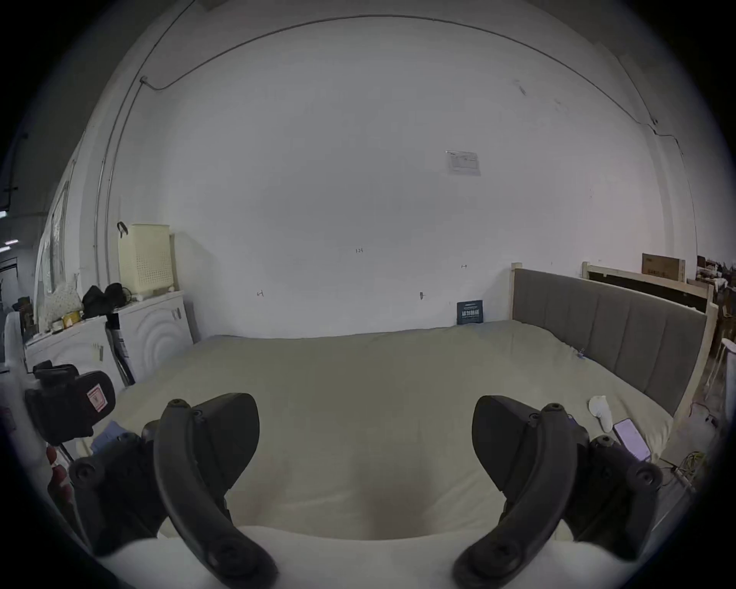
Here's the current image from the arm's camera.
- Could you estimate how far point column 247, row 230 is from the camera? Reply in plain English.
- The camera sees point column 247, row 230 at a depth of 117.2 cm.
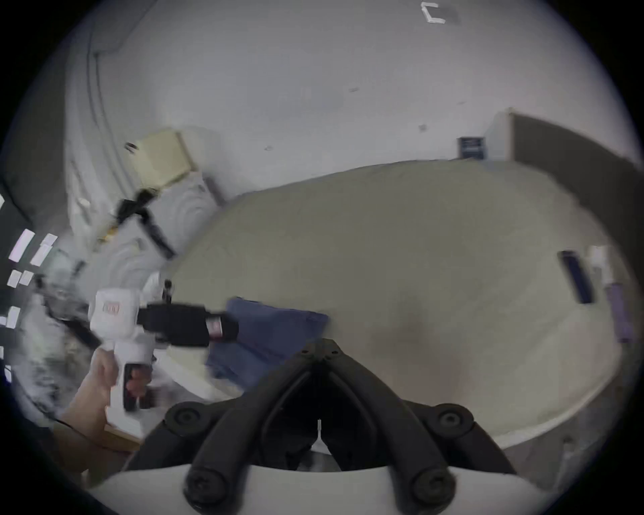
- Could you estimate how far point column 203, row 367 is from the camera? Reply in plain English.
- The camera sees point column 203, row 367 at a depth of 32.3 cm.
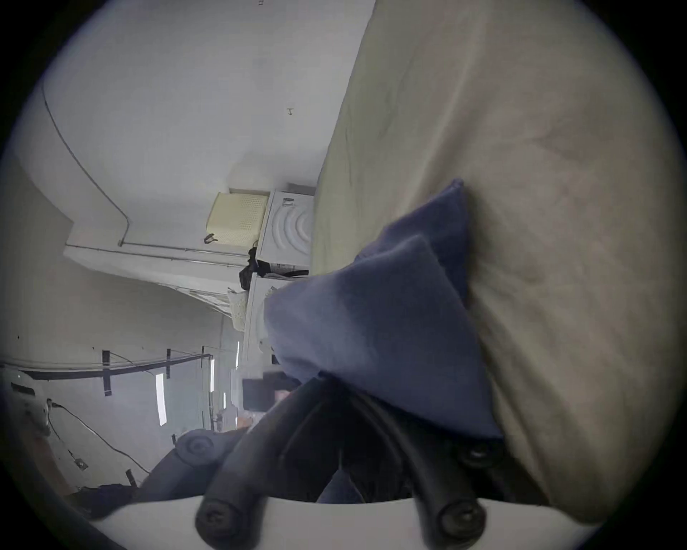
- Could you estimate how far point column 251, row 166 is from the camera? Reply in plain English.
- The camera sees point column 251, row 166 at a depth of 123.4 cm.
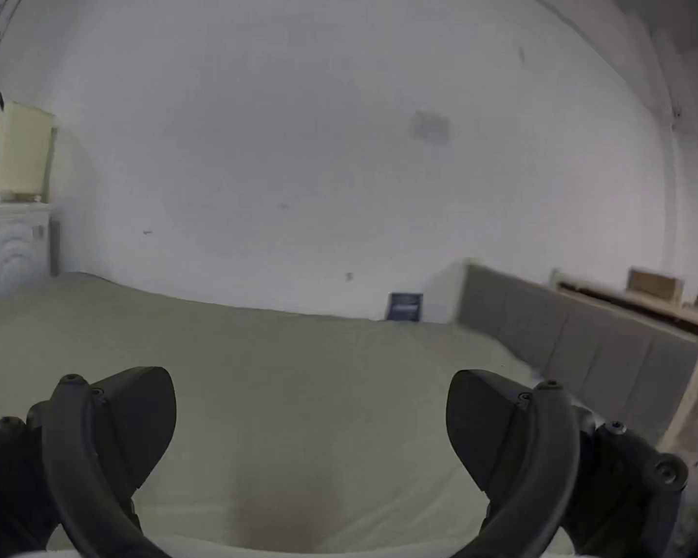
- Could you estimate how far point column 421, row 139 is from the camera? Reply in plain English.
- The camera sees point column 421, row 139 at a depth of 122.4 cm.
